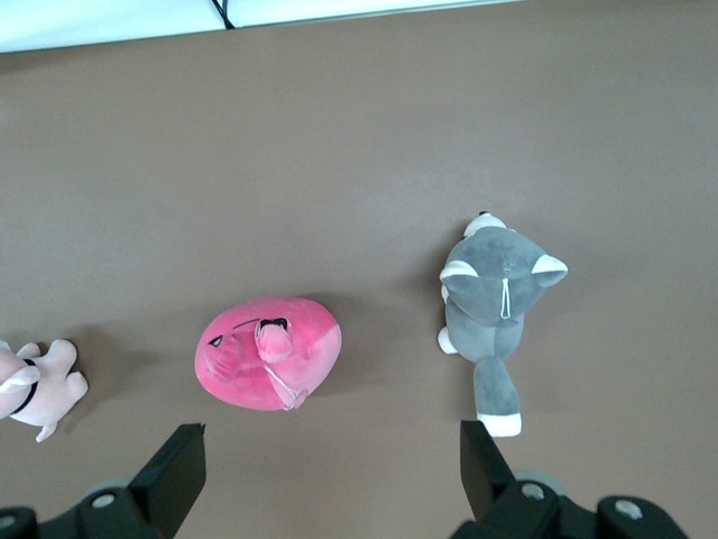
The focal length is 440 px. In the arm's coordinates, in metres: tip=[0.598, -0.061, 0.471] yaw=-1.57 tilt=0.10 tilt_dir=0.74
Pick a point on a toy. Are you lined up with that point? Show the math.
Toy: at (497, 272)
Where the gripper would land: (372, 297)
Offset right in the picture ≈ 0.141 m
Offset up in the picture ≈ 0.043 m
Picture right, in the arm's axes = (cos(yaw), sin(yaw)) = (cos(-1.57), sin(-1.57)) = (0.001, -1.000)
Picture up, in the arm's axes = (-sin(yaw), cos(yaw)) = (1.000, 0.001)
Move = offset right * picture right + offset up * picture up = 0.141 * (0.001, -1.000) + 0.043 * (1.000, 0.001) = (0.043, -0.141) m
Target = tip + move = (0.598, -0.061) + (0.043, -0.141) = (0.641, -0.202) m
Length of the move = sqrt(0.043^2 + (-0.141)^2) = 0.147 m
Lined up (within 0.02 m)? 0.147 >= 0.02, so no
